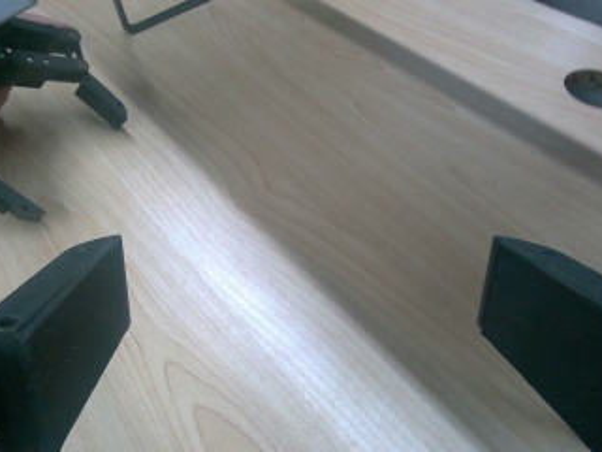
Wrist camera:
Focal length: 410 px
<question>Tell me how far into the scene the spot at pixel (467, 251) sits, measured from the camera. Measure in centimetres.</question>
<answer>It's 23.7 cm away.</answer>
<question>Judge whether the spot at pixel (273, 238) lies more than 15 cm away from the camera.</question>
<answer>yes</answer>
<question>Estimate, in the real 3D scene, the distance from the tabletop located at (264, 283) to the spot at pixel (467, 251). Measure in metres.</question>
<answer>Around 0.115 m.</answer>
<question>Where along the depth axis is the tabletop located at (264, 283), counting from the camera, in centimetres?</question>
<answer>It's 22.2 cm away.</answer>
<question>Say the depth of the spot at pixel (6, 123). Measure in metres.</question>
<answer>0.293 m or so.</answer>
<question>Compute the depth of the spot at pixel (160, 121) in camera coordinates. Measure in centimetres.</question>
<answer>About 29.5 cm from the camera.</answer>
